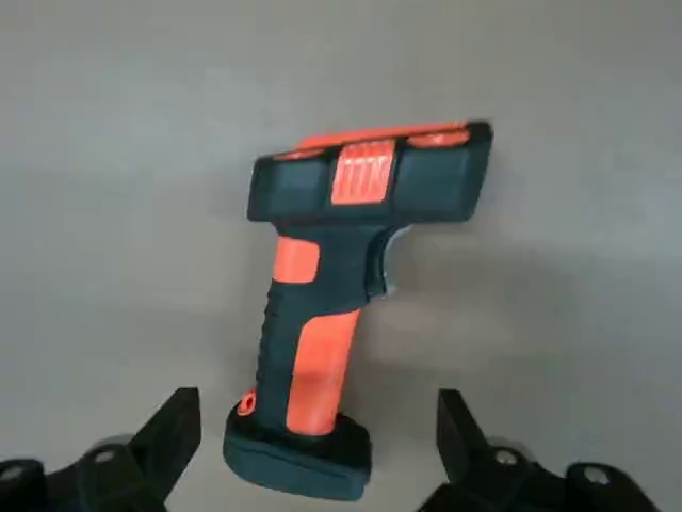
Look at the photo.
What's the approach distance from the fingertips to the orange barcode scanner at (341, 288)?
That'd be 24 millimeters.

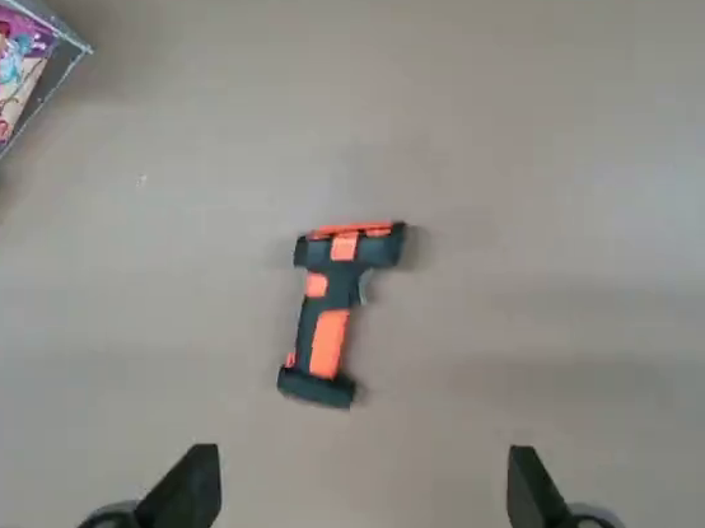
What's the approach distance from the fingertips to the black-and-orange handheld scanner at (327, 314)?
That'd be 343 millimeters.

